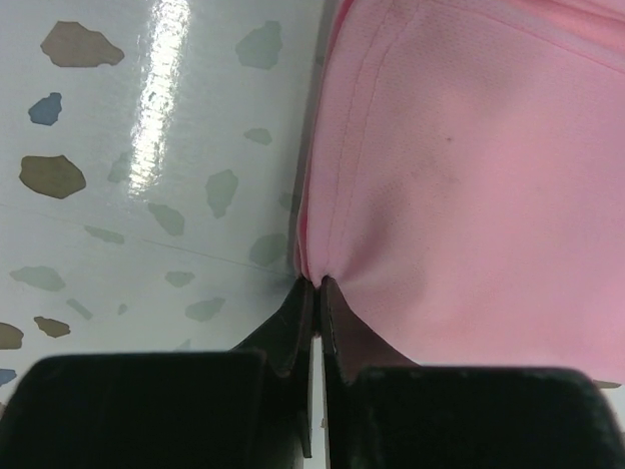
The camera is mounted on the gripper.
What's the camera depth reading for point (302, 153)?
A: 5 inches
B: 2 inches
A
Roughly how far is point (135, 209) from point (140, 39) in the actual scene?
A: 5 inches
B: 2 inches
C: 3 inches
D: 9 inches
B
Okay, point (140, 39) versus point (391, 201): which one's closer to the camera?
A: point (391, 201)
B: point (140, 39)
B
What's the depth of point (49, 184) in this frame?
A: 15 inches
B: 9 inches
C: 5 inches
C
